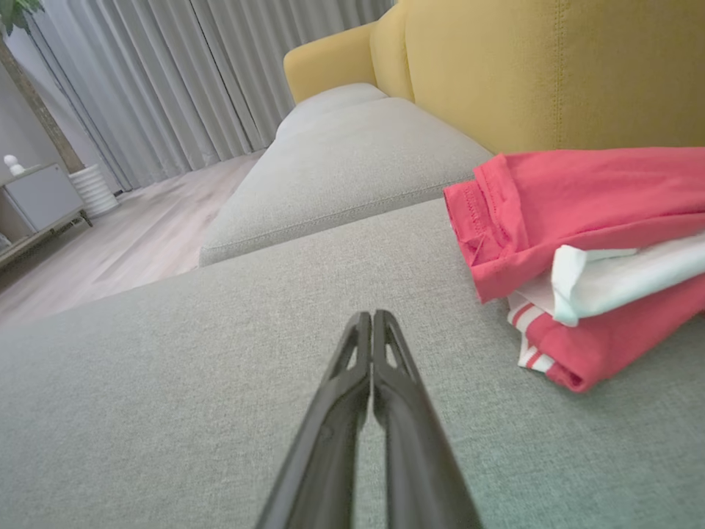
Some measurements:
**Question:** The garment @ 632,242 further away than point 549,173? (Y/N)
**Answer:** N

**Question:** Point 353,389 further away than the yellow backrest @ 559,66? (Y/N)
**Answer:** N

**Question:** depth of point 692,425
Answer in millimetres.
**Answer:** 131 mm

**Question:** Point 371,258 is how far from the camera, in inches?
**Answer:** 12.3 in

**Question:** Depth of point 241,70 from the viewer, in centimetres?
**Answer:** 328.8 cm

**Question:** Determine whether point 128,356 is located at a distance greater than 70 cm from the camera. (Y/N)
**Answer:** N

